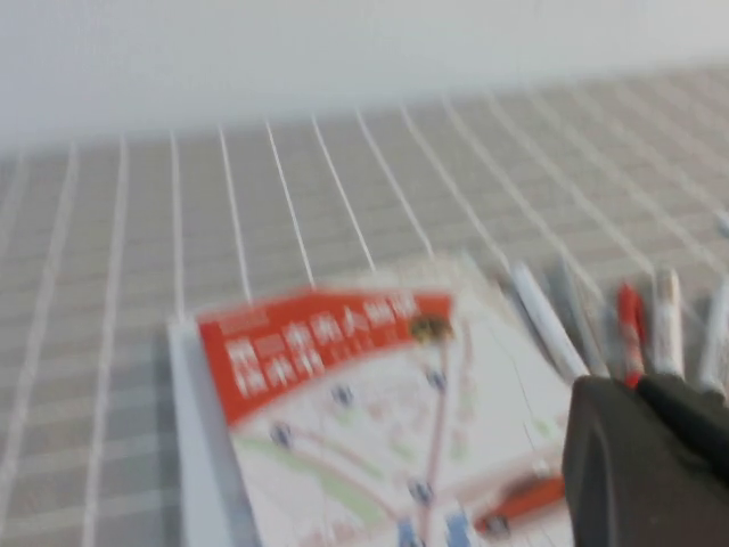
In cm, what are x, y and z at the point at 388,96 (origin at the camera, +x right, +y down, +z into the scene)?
(3.2, -19.0, 70.4)

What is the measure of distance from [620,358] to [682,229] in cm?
16.2

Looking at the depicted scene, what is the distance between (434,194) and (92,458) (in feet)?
1.108

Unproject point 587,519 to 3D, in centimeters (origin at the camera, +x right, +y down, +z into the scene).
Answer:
(3.4, 3.5, 10.4)

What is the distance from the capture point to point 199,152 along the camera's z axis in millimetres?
654

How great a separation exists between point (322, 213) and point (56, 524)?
0.997ft

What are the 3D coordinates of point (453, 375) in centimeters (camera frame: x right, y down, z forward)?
(5.2, 5.0, 37.3)

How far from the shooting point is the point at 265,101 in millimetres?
669

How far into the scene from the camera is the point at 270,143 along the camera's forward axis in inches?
26.13

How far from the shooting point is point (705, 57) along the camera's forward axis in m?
0.812

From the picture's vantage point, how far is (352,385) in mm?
371

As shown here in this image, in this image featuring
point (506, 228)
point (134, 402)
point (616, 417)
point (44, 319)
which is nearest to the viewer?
point (616, 417)

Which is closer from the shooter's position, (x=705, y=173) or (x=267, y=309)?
(x=267, y=309)

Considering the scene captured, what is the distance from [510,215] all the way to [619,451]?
0.490 metres

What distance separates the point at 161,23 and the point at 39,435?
377 mm

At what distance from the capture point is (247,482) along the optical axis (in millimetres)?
325

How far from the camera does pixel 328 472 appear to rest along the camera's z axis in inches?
12.88

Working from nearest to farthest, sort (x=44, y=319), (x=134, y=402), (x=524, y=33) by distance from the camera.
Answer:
1. (x=134, y=402)
2. (x=44, y=319)
3. (x=524, y=33)

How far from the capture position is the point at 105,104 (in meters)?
0.629

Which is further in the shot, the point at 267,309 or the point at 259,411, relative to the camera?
the point at 267,309

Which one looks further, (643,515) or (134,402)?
(134,402)

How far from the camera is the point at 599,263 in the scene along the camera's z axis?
1.655ft

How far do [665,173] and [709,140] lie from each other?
0.082 metres
